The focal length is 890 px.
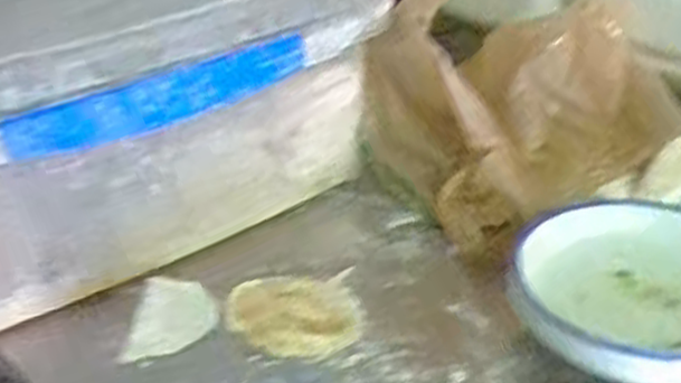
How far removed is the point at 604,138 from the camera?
2.024ft

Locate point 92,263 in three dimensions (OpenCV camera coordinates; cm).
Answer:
(-15.7, 4.5, 56.9)

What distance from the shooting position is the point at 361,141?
679 mm

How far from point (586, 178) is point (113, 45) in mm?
330

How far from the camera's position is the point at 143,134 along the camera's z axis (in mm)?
510

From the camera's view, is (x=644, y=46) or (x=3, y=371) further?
(x=644, y=46)

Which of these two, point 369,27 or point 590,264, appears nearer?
point 590,264

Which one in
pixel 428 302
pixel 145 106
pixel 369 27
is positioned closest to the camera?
pixel 145 106

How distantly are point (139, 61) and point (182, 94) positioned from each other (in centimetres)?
3.7

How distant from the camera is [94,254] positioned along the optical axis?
0.568 meters

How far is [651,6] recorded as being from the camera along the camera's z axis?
0.597 meters

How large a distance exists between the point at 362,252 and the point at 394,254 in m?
0.022

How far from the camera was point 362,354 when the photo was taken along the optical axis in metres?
0.508

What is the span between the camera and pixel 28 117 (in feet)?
1.516

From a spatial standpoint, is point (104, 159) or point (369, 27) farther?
point (369, 27)

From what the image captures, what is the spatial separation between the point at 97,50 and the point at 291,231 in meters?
0.186

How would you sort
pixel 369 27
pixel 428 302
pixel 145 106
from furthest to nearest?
pixel 369 27, pixel 428 302, pixel 145 106

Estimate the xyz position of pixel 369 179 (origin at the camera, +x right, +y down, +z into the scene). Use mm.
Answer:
(23, -9, 708)

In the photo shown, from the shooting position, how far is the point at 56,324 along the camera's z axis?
53.9 cm

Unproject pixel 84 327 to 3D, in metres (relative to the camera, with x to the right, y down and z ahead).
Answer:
(-0.152, 0.081, 0.536)

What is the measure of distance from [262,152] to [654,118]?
0.279 metres

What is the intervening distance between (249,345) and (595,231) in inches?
8.50

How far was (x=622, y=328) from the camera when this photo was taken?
1.696 feet
